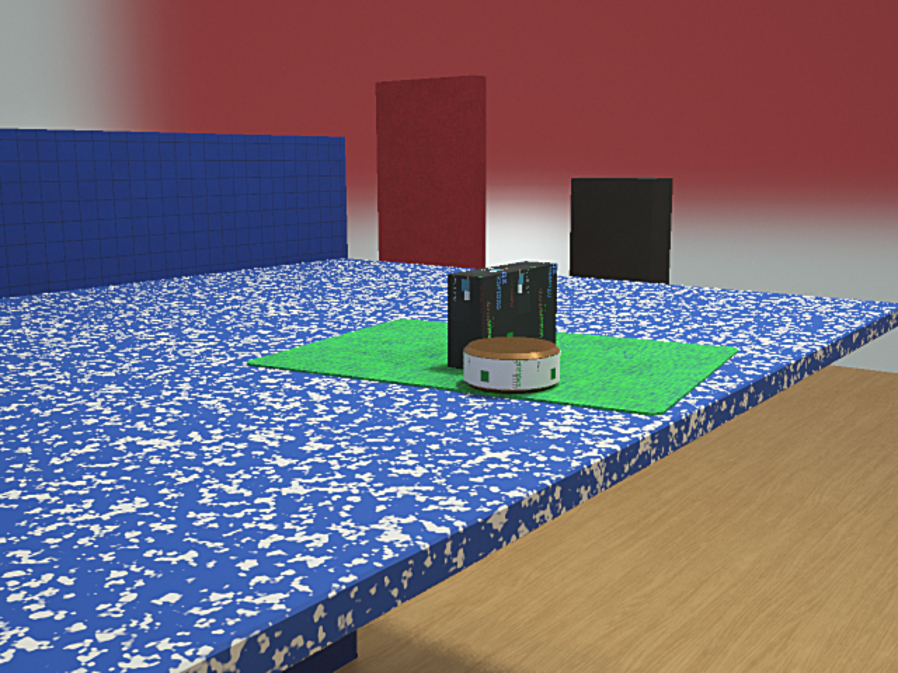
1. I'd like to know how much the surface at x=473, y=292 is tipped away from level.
about 90°
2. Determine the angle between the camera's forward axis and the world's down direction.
about 80°
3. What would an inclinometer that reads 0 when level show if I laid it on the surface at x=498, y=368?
about 90°
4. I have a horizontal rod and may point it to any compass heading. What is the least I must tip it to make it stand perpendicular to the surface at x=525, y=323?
about 0°
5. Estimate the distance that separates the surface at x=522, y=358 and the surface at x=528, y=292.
about 0.160 m
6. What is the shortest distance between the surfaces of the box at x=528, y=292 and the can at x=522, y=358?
about 0.010 m
